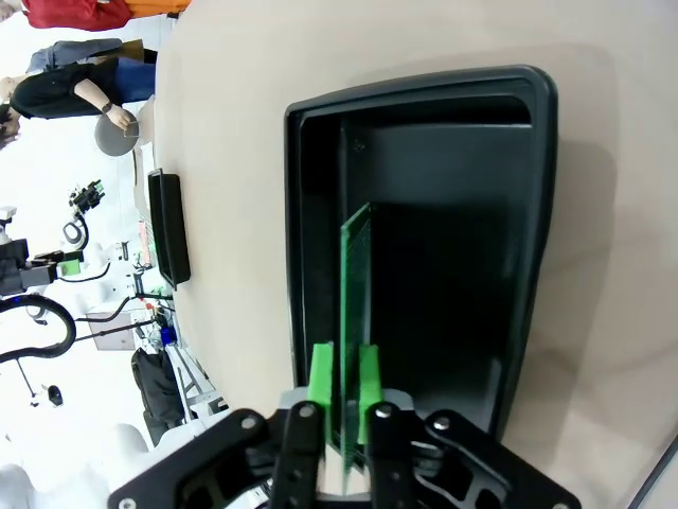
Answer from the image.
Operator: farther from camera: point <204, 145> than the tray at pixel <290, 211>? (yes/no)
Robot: yes
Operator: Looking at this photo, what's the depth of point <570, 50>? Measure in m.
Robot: 0.094
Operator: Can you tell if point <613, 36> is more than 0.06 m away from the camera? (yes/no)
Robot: yes
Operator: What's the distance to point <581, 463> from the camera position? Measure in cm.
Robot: 11.5
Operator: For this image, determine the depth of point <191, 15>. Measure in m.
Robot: 0.400
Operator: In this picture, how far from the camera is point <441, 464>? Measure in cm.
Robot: 9.9
